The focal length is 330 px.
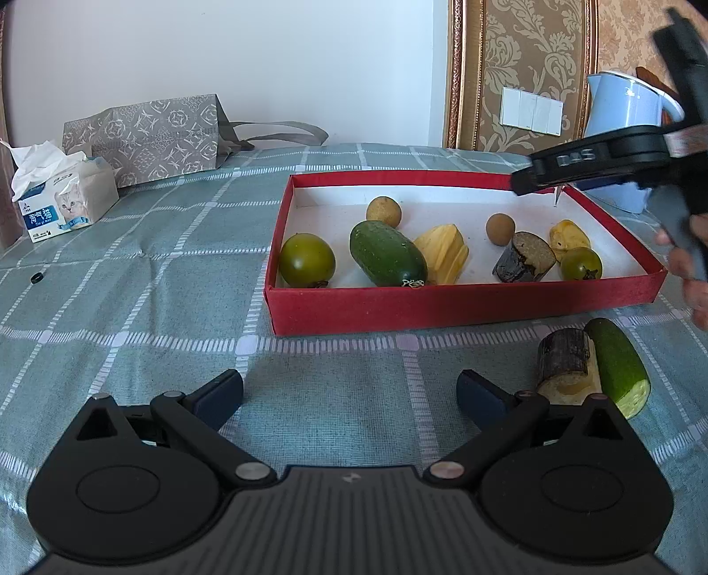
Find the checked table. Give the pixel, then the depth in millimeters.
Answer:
(133,310), 196 millimeters

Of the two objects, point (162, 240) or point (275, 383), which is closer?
point (275, 383)

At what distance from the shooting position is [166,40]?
0.502 m

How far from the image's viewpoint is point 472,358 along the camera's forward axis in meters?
0.170

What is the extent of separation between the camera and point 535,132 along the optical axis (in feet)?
2.030

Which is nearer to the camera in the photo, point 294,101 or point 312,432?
point 312,432

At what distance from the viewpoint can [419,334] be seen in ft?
0.606

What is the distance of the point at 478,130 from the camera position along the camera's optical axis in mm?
619

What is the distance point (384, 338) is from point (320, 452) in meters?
0.075

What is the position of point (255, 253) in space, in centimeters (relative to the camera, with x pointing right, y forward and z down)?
(-7.6, 25.6, -3.3)

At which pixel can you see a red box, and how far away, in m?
[443,305], 0.170 m

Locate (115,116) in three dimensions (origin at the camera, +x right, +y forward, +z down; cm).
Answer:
(-35.9, 35.5, -27.2)

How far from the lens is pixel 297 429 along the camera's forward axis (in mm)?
137

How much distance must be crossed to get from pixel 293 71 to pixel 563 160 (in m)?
0.655

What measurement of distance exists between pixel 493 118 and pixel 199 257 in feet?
2.173

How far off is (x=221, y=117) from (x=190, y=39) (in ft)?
1.176

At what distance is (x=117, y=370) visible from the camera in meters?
0.155

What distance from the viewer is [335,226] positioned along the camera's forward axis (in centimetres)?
28.2

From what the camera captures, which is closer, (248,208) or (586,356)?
(586,356)
